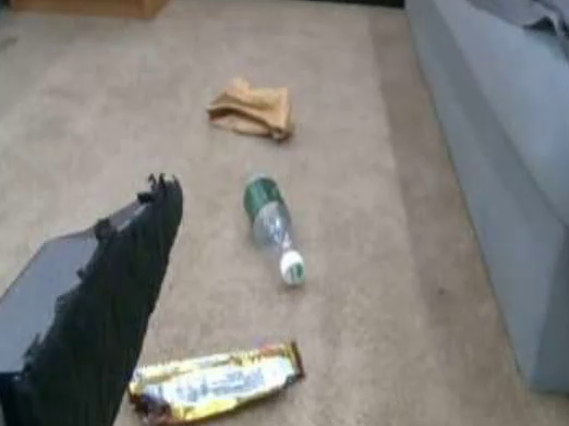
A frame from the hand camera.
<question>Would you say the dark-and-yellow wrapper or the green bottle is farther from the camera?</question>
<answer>the green bottle</answer>
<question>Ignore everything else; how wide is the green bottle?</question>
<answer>5.9 centimeters</answer>
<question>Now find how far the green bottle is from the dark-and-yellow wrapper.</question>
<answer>22.4 centimeters</answer>
